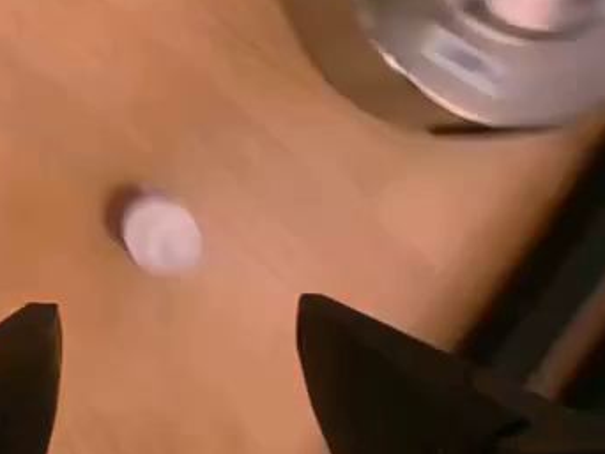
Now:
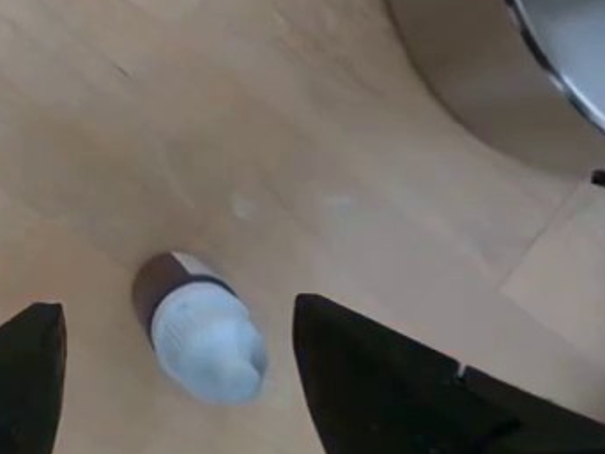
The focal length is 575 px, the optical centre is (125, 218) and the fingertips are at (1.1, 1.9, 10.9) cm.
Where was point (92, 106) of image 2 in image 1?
[75, 77]
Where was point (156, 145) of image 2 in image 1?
[121, 105]
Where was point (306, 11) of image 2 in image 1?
[227, 6]
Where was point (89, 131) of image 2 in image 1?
[72, 95]
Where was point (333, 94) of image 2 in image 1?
[249, 69]
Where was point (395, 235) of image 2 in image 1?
[293, 173]
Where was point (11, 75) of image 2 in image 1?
[14, 52]
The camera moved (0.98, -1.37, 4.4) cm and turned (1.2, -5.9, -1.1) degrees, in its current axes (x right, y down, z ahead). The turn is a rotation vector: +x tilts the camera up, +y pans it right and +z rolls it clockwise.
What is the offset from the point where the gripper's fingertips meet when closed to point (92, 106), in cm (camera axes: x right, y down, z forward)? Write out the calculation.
Same point in image 1: (75, 77)
Lens distortion: small
With the camera's turn undone = (75, 77) rotated by (-1.2, 5.9, 1.1) degrees = (137, 90)
Parallax in x = 137 − 92 = 45 px
Pixels from centre = 137 − 125 = 12 px
Depth = (focal length × move right − pixels from centre × move ahead) / parallax = (575 × 0.98 − 12 × 4.4) / 45 = (563.5 − 52.8) / 45 = 510.7 / 45 = 11.3 cm
Right of the camera = (x − centre x) × depth / focal length = (92 − 125) × 11.3 / 575 = -0.6 cm
Down from the camera = (y − centre y) × depth / focal length = (106 − 218) × 11.3 / 575 = -2.2 cm
Offset = (right, down, depth) − fingertips = (-0.6, -2.2, 11.3) − (1.1, 1.9, 10.9) = (-1.7, -4.1, 0.4) cm
Would the fingertips close on that exact spot? no
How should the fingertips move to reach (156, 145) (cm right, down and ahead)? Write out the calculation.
Same point in image 1: (121, 105)
Lens distortion: small
With the camera's turn undone = (121, 105) rotated by (-1.2, 5.9, 1.1) degrees = (182, 117)
Parallax in y = 117 − 145 = -28 px
Pixels from centre = 117 − 218 = -101 px
Depth = (focal length × move down − pixels from centre × move ahead) / parallax = (575 × (-1.37) − (-101) × 4.4) / (-28) = (-787.75 − (-444.4)) / (-28) = -343.35 / (-28) = 12.3 cm
Right of the camera = (x − centre x) × depth / focal length = (156 − 125) × 12.3 / 575 = 0.7 cm
Down from the camera = (y − centre y) × depth / focal length = (145 − 218) × 12.3 / 575 = -1.6 cm
Offset = (right, down, depth) − fingertips = (0.7, -1.6, 12.3) − (1.1, 1.9, 10.9) = (-0.4, -3.5, 1.4) cm
Would the fingertips close on that exact spot? no
